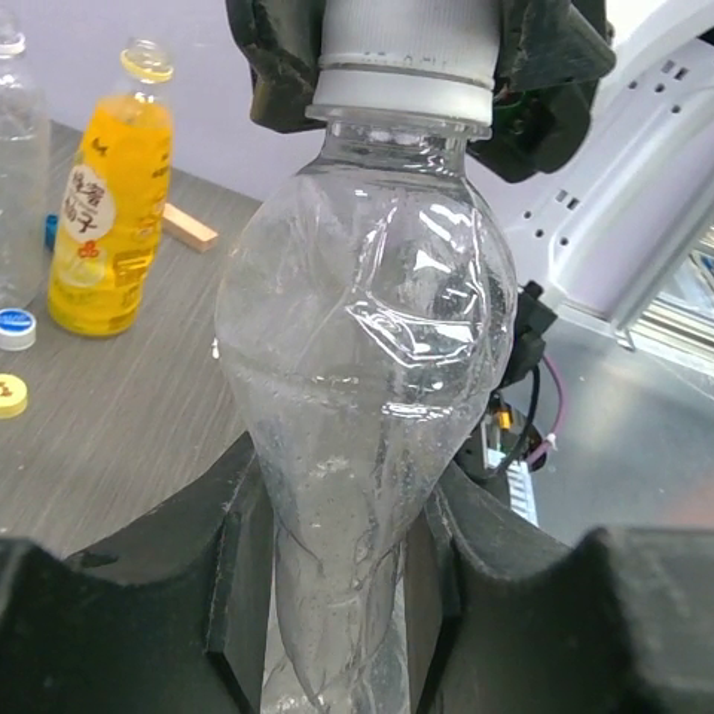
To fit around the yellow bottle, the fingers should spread 6.3 cm.
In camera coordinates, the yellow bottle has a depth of 41.7 cm.
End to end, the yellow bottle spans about 21.2 cm.
